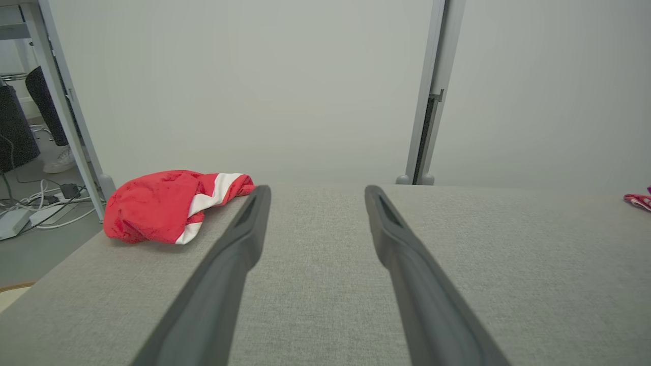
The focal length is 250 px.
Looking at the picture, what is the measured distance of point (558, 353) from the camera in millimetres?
187

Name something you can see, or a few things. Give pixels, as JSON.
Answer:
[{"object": "floor", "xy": [46, 249]}]

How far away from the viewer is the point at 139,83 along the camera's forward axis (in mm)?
649

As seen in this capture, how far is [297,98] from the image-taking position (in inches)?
26.75

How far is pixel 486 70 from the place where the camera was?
2.141ft

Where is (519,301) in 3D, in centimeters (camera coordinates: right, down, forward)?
(18.4, 10.4, 22.8)

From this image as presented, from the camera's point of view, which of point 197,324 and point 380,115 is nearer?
point 197,324

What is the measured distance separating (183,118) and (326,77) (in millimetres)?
426

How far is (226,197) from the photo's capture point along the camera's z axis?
0.381m

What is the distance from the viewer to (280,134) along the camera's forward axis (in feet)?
2.375

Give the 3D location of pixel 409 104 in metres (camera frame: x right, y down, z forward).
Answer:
(0.234, -0.252, 0.691)

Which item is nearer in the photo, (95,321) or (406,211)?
(95,321)

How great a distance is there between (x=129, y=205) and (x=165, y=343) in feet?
1.127

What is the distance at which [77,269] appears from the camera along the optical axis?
0.890 ft

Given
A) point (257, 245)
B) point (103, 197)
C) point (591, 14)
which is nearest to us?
point (257, 245)

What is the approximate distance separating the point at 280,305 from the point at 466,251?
220mm

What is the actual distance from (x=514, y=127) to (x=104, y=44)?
116.5 centimetres

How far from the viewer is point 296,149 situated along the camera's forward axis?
74.5 cm
